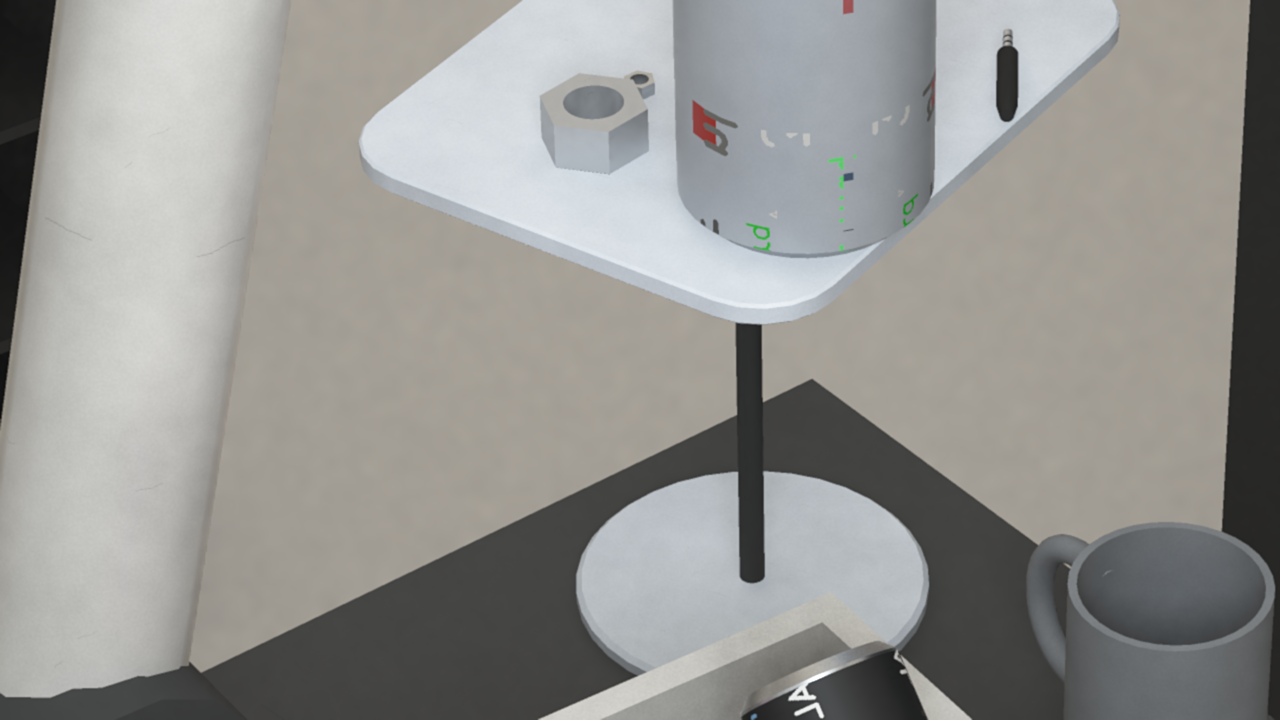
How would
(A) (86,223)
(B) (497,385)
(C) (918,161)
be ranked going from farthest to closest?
1. (B) (497,385)
2. (C) (918,161)
3. (A) (86,223)

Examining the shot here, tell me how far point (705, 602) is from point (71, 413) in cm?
35.1

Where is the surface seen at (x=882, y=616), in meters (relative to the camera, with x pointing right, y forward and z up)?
(0.087, 1.859, -0.092)

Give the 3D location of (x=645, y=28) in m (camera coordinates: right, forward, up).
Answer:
(0.002, 1.776, 0.114)

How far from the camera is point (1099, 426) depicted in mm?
3336

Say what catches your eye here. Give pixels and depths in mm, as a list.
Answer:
- nut (643, 82): 1745 mm
- plug (1007, 78): 1732 mm

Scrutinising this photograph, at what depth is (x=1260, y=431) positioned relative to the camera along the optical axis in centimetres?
217.4

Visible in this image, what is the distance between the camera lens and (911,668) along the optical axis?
1661 millimetres

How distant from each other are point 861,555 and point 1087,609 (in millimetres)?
143

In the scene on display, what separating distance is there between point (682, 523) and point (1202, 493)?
1.413 m

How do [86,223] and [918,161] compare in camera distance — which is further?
[918,161]

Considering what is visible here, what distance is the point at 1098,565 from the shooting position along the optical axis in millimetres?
1760

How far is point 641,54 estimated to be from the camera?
1763 mm

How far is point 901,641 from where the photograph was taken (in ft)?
6.073

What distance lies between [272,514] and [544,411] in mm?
200

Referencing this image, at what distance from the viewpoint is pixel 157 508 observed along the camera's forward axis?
1.606 m

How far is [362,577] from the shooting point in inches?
127.11

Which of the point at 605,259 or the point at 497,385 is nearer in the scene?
the point at 605,259
